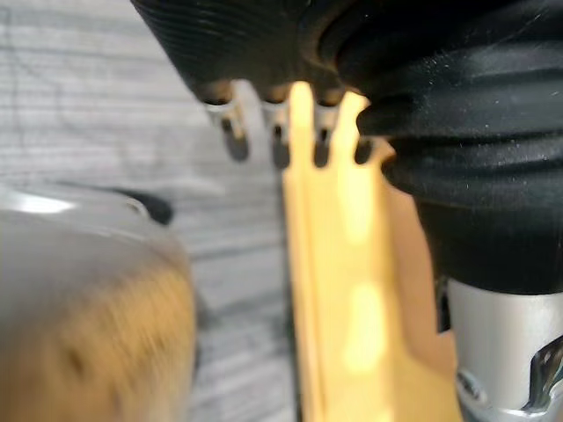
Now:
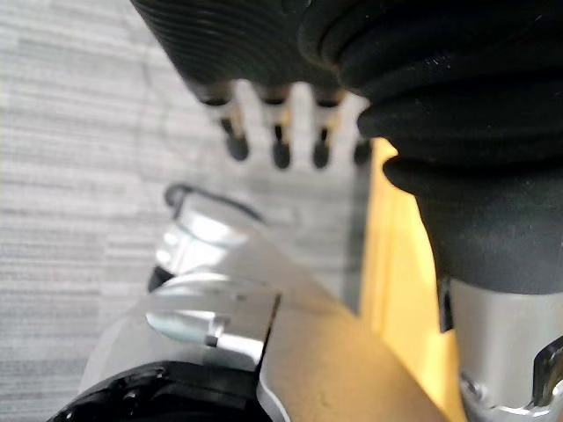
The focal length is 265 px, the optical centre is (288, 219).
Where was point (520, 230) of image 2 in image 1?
on the gripper
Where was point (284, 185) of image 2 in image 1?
[192, 162]
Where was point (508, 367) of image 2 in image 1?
on the gripper
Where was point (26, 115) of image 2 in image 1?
out of view
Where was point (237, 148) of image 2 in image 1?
on the gripper
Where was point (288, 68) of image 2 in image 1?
on the gripper
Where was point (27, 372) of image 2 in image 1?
out of view
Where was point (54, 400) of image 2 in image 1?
out of view
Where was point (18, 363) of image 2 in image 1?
out of view
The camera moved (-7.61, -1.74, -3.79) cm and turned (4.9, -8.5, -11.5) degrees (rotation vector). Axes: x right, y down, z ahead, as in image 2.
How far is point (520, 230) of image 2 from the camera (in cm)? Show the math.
In image 1: it moves with the camera, so can't triangulate
Depth by eye ≈ 4.8 cm
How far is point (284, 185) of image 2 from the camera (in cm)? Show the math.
In image 1: (192, 162)
Lens distortion: small
With the camera's turn undone = (192, 162) rotated by (-4.9, 8.5, 11.5) degrees = (246, 174)
Shift in x = 246 - 284 = -38 px
Pixels from centre = 246 - 288 = -42 px
Depth = (focal length * move right - pixels from centre * move ahead) / shift = (265 * (-7.61) - (-42) * (-3.79)) / (-38) = (-2016.65 - 159.18) / (-38) = -2175.83 / (-38) = 57.3 cm
